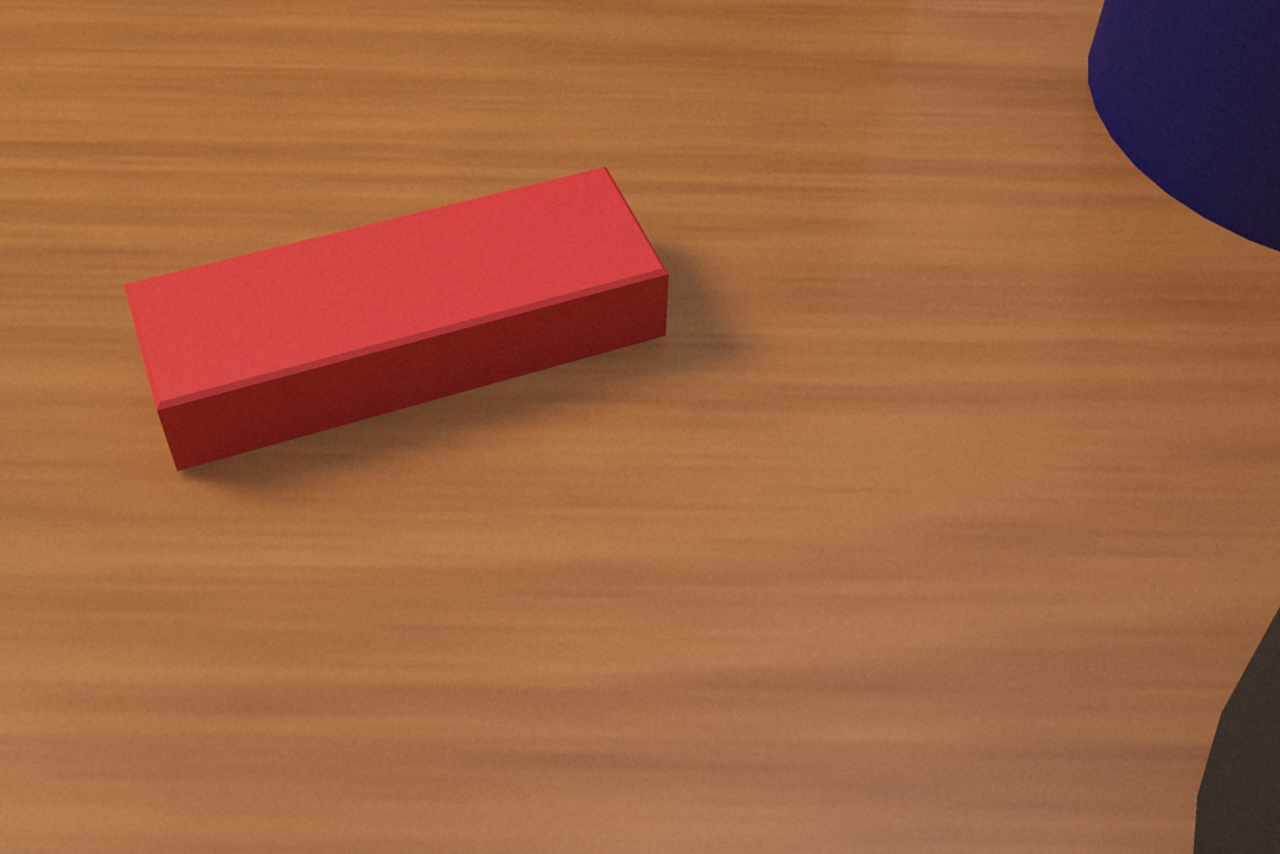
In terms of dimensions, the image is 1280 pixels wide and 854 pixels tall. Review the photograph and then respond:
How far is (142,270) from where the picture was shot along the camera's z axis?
0.27 metres

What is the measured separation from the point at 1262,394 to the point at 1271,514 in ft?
0.09

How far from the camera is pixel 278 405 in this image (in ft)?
0.79

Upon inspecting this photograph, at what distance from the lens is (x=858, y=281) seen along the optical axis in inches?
10.81

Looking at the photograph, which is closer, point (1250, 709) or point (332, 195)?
point (1250, 709)

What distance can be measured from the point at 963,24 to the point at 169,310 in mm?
178

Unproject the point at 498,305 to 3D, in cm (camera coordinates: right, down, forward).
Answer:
(-2.3, -1.9, 24.6)

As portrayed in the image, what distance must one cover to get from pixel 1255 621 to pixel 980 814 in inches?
2.19

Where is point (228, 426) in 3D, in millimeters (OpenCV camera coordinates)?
(-64, 0, 239)

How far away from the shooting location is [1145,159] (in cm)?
29.3

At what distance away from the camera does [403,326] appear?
0.24 meters

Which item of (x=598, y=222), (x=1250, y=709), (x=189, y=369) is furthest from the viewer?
(x=598, y=222)

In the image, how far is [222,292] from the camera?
0.25 metres

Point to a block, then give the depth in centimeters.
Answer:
(394,314), 24.4 centimeters

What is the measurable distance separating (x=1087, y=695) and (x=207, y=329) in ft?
0.47

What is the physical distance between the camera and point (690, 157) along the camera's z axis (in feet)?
0.97

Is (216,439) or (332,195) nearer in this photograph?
(216,439)

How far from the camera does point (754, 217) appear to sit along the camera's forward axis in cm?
28.5
